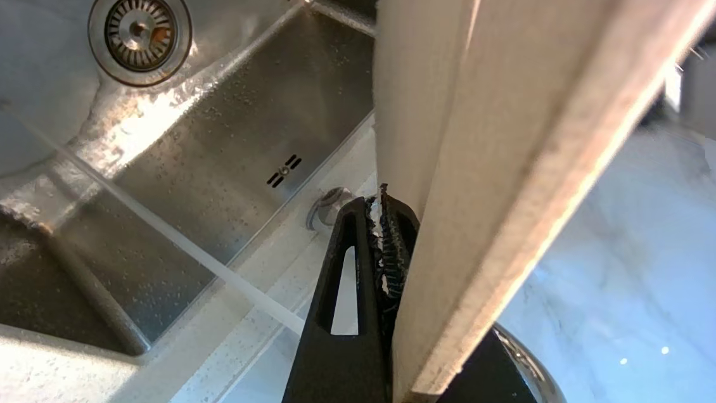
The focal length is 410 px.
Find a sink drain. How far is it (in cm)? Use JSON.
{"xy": [139, 33], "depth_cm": 42.9}
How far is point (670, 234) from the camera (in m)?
0.543
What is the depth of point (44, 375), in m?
0.305
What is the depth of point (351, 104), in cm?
52.5
